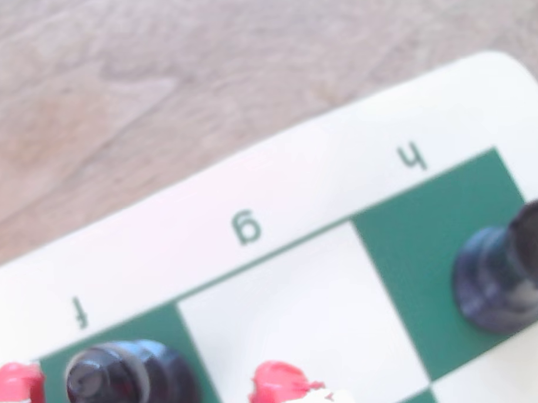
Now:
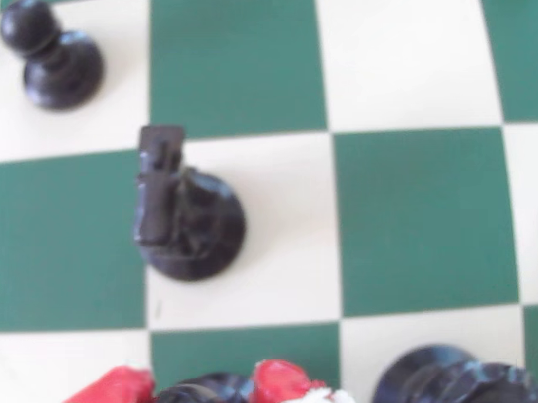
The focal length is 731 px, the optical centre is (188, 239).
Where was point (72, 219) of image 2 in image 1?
out of view
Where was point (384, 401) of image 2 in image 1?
out of view
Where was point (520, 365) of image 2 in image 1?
out of view
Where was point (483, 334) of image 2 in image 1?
out of view
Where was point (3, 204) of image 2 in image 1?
out of view
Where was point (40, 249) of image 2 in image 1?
out of view
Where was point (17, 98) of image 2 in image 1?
out of view
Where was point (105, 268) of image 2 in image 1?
out of view
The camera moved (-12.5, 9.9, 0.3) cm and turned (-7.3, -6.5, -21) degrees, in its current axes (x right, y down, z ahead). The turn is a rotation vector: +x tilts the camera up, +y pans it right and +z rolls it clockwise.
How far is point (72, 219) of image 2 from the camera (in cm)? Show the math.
In image 1: out of view, so can't triangulate
Estimated depth ≈ 15.0 cm
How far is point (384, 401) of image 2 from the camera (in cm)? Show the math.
In image 1: out of view, so can't triangulate
Estimated depth ≈ 13.0 cm
